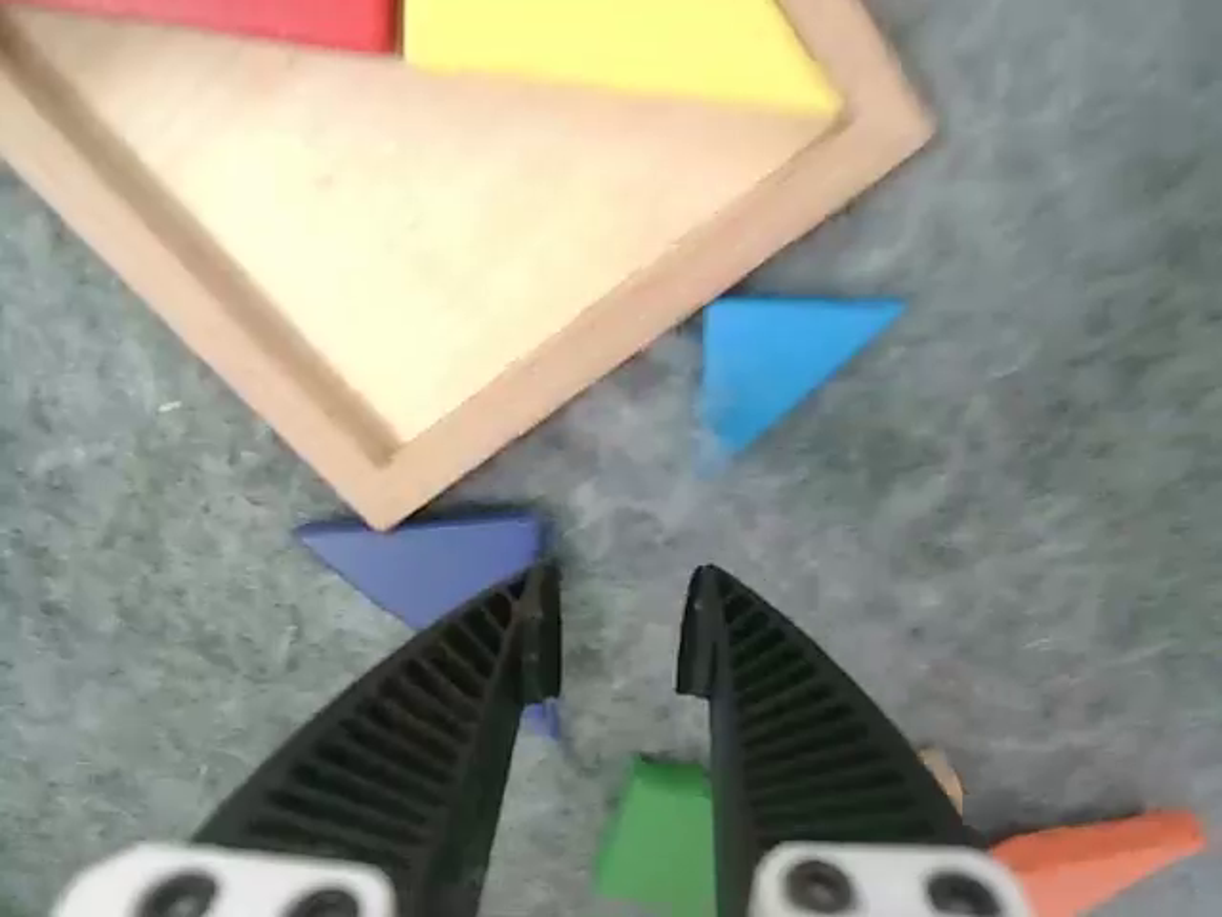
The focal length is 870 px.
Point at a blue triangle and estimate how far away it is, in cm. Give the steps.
Position in the image: (772, 358)
Endpoints: (744, 296), (817, 387)
Apparent size = √((817 − 744)² + (387 − 296)²) = 117 px
Actual size ≈ 2.1 cm
Depth = focal length × actual size ÷ apparent size = 870 × 2.1 ÷ 117 = 15.6 cm
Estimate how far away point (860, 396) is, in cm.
16.8
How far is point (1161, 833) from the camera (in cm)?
20.5
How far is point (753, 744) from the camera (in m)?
0.094
